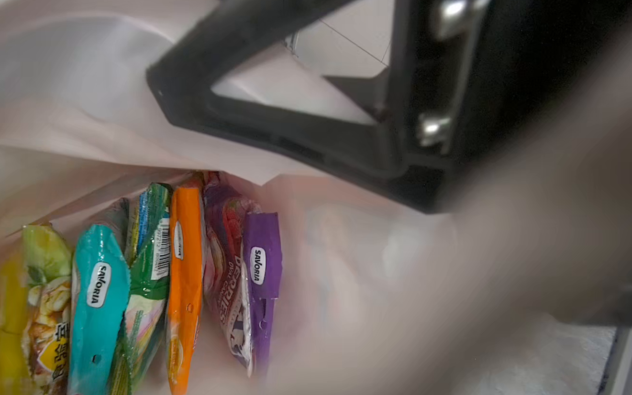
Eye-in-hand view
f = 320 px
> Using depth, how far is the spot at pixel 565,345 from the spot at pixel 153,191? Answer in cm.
Approximately 48.9 cm.
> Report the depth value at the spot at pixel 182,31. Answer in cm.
Approximately 9.0 cm.
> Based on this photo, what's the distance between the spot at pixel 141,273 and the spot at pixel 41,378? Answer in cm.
Approximately 8.3 cm.
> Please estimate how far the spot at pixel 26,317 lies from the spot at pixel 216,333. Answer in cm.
Approximately 13.4 cm.
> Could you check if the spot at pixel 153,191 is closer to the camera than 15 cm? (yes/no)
No.
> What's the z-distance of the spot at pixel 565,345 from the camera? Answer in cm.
Approximately 41.7 cm.
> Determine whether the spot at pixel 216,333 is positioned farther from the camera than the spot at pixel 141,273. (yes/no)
Yes.
